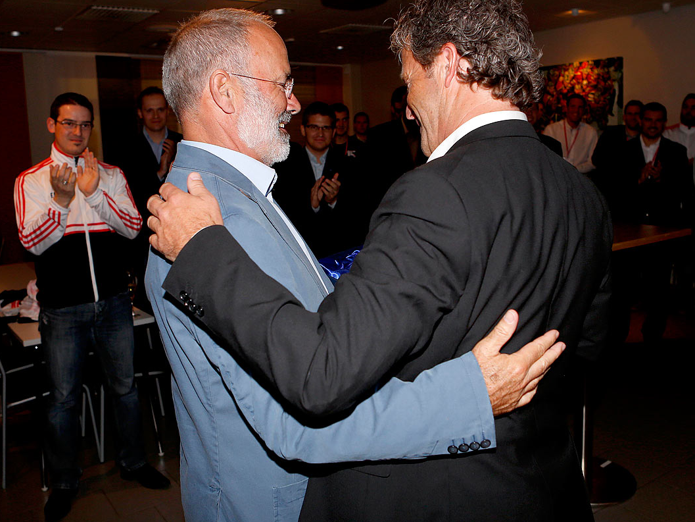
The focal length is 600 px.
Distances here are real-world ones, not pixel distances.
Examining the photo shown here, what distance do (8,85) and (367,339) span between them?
11.3m

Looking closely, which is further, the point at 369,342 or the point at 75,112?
the point at 75,112

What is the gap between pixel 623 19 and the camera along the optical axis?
27.4 feet

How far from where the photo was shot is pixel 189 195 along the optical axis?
1019 mm

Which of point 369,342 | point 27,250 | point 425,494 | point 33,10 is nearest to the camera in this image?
point 369,342

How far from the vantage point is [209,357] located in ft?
3.40

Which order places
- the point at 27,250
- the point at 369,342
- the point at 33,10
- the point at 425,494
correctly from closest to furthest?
the point at 369,342 < the point at 425,494 < the point at 27,250 < the point at 33,10

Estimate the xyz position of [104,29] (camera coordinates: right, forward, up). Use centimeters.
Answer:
(-340, 855, 325)

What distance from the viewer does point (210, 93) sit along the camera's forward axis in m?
1.28

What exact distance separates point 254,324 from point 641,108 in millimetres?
7742

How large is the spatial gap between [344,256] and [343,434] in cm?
81

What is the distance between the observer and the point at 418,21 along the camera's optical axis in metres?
1.17

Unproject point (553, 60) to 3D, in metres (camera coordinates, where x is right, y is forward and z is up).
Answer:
(3.27, 9.37, 3.17)

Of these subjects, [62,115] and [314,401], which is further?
[62,115]

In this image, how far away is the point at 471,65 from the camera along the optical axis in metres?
1.12

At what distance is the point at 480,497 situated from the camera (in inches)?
40.3

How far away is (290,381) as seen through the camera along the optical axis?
0.83 m

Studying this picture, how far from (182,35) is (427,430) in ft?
3.14

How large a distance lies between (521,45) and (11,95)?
11.1m

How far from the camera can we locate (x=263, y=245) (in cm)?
107

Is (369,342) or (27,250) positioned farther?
(27,250)

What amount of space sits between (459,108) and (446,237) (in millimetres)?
397

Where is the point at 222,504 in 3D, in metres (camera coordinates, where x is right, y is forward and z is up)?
(-0.24, 1.17, -0.46)
